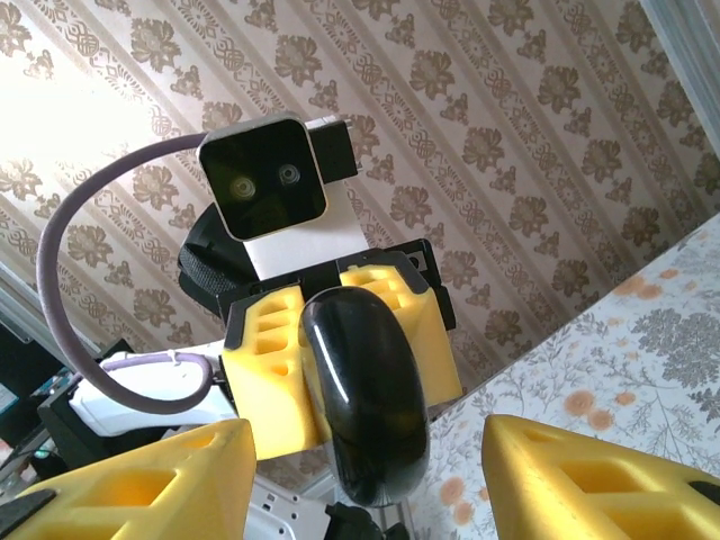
Input: camera to the black disc distance pls
(a) 4.9 inches
(b) 3.4 inches
Output: (b)
Input: From the wrist camera's point of view, how high or low is the black disc relative to the gripper's aim?
Output: up 0.5 inches
